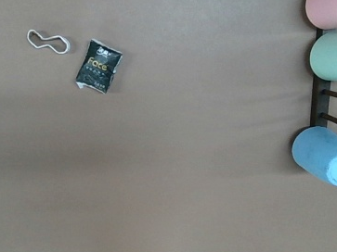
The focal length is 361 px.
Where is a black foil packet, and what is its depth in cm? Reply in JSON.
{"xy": [97, 66], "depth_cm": 58.2}
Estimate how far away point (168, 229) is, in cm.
67.6
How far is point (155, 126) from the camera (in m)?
0.625
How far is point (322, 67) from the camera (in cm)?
55.4
